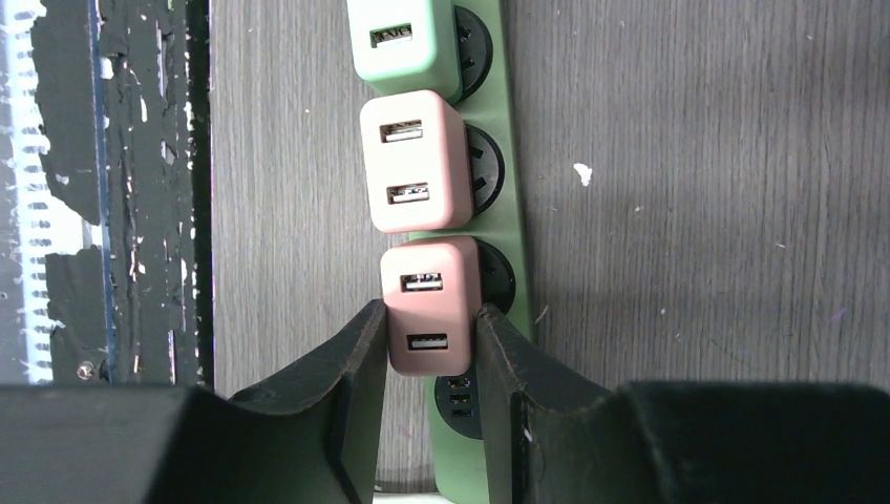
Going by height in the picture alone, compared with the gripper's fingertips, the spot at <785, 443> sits lower.
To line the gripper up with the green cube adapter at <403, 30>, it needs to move 0.7 cm to the left.
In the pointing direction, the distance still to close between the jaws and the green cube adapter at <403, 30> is 5.1 cm.
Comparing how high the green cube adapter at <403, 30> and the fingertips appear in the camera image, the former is higher.
